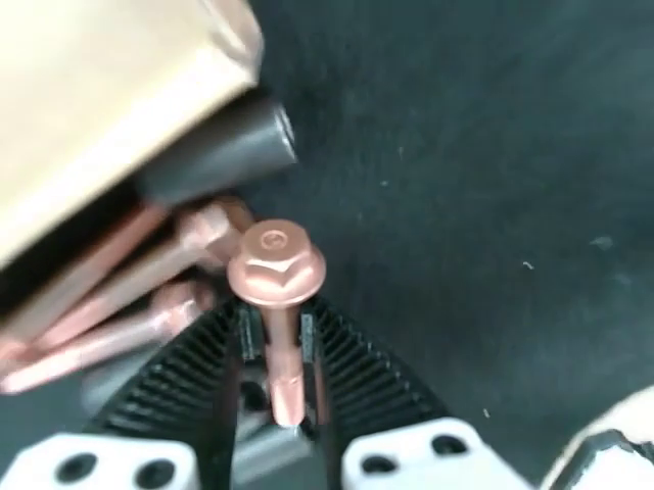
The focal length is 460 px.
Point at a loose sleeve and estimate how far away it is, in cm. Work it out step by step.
Location: (220, 152)
Endpoints: (138, 175), (289, 121)
Size in the image = sqrt((289 - 138)^2 + (175 - 121)^2) = 160 px
Actual size: about 4.2 cm
Distance = focal length * actual size / size in the image = 460 * 4.2 / 160 = 12.1 cm
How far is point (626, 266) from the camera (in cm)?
14.9
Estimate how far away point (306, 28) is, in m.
0.11
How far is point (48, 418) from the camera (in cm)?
18.3
